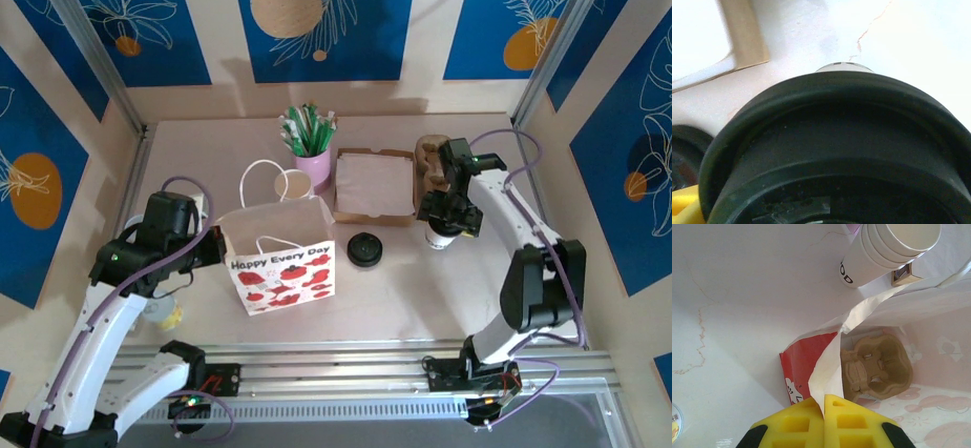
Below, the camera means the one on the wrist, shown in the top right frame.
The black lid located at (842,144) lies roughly 53 mm from the fingertips.
